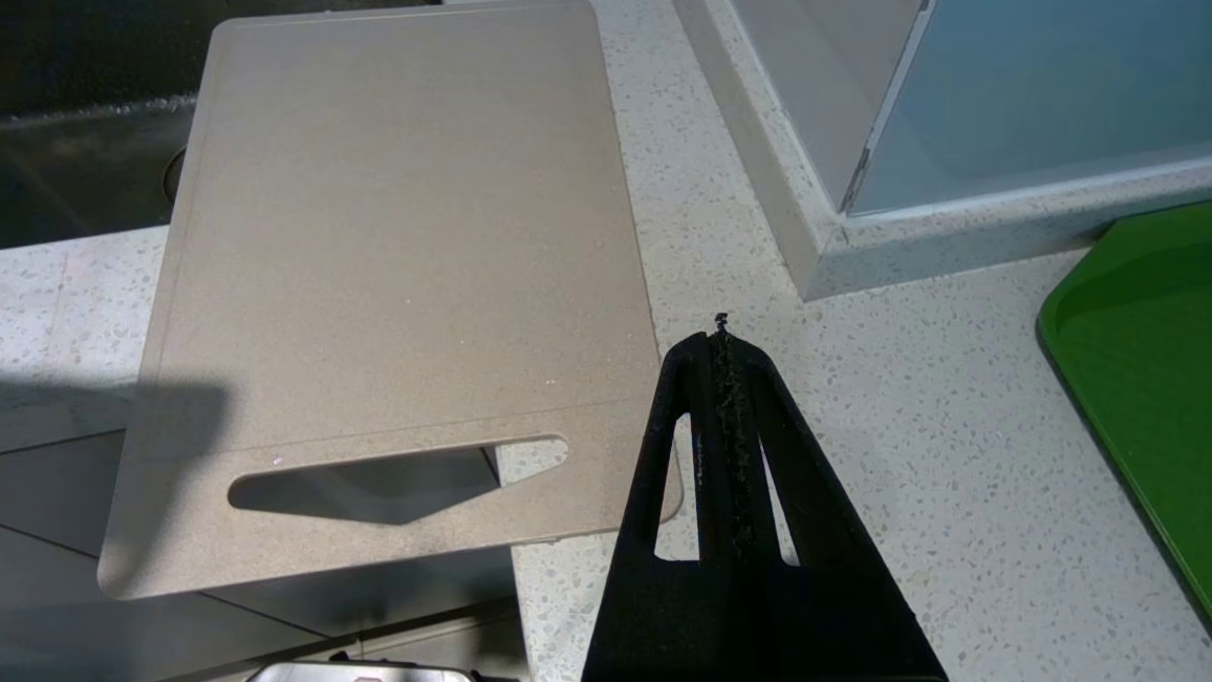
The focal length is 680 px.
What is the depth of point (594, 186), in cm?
38.3
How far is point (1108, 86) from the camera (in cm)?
28.9
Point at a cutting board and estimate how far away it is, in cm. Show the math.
Position in the image: (399, 313)
Opposite edges: (153, 310), (643, 279)
Apparent size = √((643 - 153)² + (310 - 279)²) = 491 px
Physical size ≈ 25.1 cm
Distance = focal length × physical size / apparent size = 680 × 25.1 / 491 = 34.8 cm
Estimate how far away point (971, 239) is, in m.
0.34
